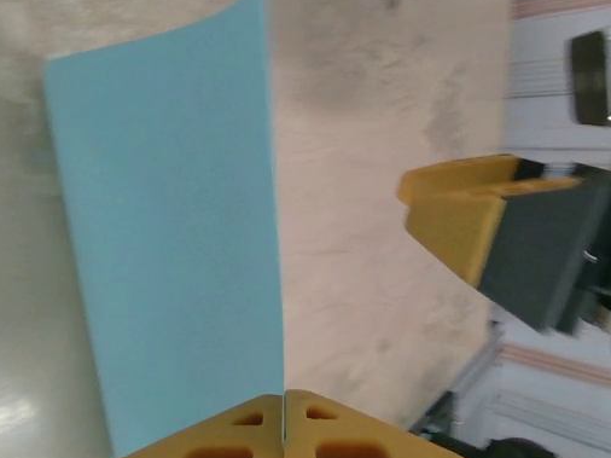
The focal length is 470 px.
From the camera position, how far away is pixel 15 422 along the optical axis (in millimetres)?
194

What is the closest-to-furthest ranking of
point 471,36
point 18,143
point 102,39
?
point 18,143 < point 102,39 < point 471,36

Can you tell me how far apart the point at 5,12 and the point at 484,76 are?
536mm

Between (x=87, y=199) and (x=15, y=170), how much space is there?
3.0 cm

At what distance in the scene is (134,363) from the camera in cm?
21.1

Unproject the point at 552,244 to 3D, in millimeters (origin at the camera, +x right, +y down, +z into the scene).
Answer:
(90, 6, 177)

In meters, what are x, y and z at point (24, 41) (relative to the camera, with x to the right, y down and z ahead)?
(-0.112, -0.075, 0.181)

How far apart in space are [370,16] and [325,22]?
0.199 ft

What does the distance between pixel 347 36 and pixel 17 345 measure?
29.3cm

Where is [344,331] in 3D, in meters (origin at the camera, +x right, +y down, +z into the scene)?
(0.033, 0.088, 0.402)

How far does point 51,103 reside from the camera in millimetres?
190

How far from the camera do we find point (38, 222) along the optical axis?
19.3 cm

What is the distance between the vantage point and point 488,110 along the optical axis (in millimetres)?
611

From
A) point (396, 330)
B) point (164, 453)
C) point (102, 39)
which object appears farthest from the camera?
point (396, 330)

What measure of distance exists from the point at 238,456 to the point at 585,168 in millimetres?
218

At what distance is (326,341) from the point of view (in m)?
0.381

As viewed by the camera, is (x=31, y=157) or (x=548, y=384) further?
(x=548, y=384)

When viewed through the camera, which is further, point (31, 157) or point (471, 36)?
point (471, 36)

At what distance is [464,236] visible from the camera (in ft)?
0.607

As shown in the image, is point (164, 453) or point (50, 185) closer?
point (164, 453)

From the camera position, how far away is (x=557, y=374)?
752 millimetres

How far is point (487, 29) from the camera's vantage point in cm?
57.0

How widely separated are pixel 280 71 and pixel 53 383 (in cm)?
21.9
